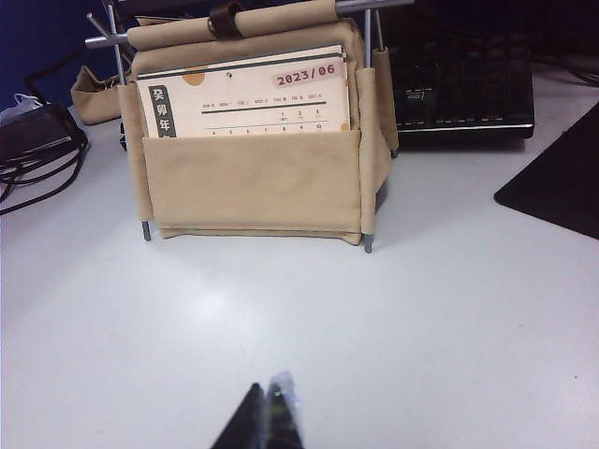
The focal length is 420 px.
How far into the scene is the point at (x=364, y=107), counting from the camera, in centimetres? No need to be exact.
Around 27 centimeters.
Check whether the distance from the camera to the point at (x=119, y=123) is below 44 centimeters. (Y/N)
N
Where along the depth axis is the point at (x=96, y=383), counting from the camera, in centimetres? No need to be exact.
The depth is 25 centimeters.
i need the depth for the point at (x=235, y=52)
Use centimetres. No need to be exact.
Approximately 29 centimeters.
What's the range from the camera to the point at (x=519, y=131), in centimetres? No need to be exact.
The camera is 34 centimeters from the point at (x=519, y=131).
